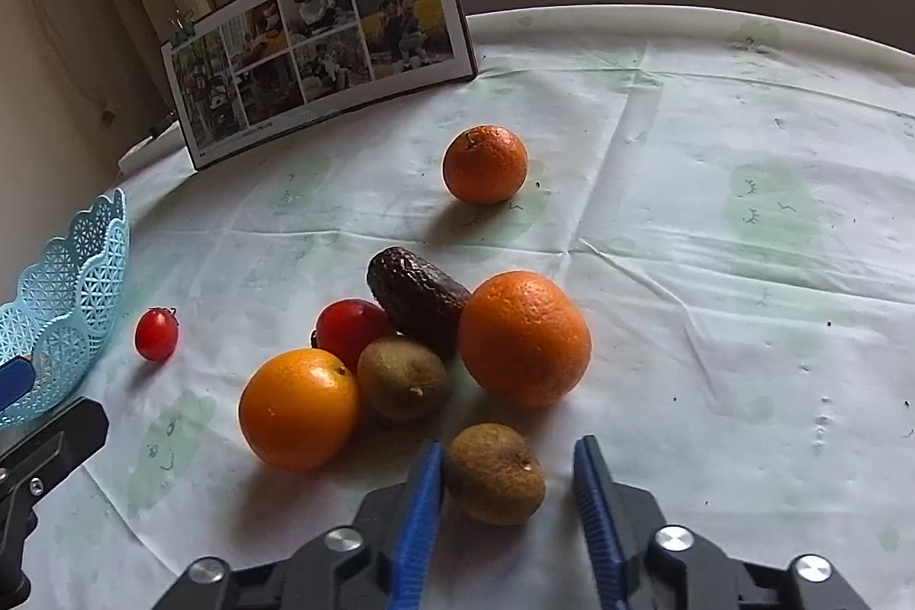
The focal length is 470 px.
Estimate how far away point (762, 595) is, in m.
0.065
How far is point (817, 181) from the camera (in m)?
0.179
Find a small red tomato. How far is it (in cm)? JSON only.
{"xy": [155, 328], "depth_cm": 19.0}
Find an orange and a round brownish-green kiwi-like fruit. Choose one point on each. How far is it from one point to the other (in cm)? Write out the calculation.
Orange: pixel (523, 338), depth: about 12.2 cm
Round brownish-green kiwi-like fruit: pixel (494, 473), depth: about 11.0 cm
Offset across the image: about 3.3 cm
Depth offset = 12.2 - 11.0 = 1.2 cm
Total distance = sqrt(offset across the image^2 + depth offset^2) = sqrt(3.3^2 + 1.2^2) = 3.5 cm
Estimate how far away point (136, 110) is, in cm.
67.0
